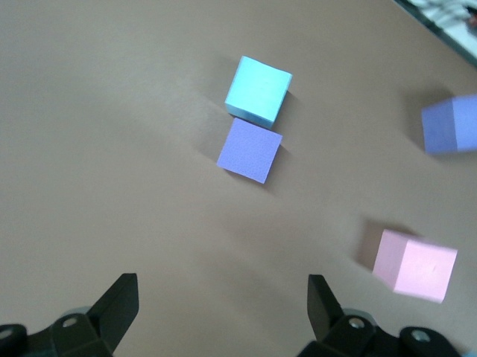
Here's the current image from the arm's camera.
[request] what's the camera-frame offset from the purple foam cube at (449, 120) to the pink block at (414, 267) (left/right, up/down, forward/back)? In millimeters, please. No need to be exact.
[reply] Left by 43 mm, down by 174 mm, back by 1 mm.
[request] Which is it in the photo: is the purple foam cube at (449, 120) to the left or to the right of the light blue block at (258, 87)?
[reply] Right.
[request] On the screen, to get to the light blue block at (258, 87), which vertical direction does the pink block at (414, 267) need to take?
[reply] Up.
[request] Would the fingertips end up beyond the purple block at (249, 152) if the gripper moved forward exactly 80 mm? Return a boolean.
[reply] False
[request] For the light blue block at (258, 87) to reach the purple block at (249, 152), which vertical direction in the image does it need to move?
[reply] Down.
